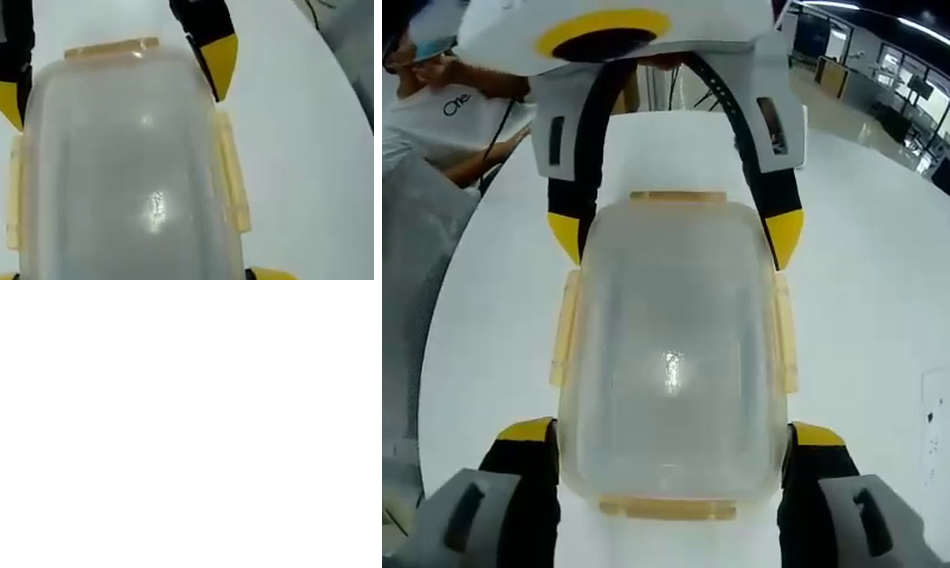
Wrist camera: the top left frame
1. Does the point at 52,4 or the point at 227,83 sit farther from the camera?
The point at 52,4
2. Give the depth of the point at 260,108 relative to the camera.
About 222 mm
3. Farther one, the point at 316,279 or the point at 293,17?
The point at 293,17
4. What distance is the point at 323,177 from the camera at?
About 202 mm
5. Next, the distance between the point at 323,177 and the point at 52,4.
About 402 mm
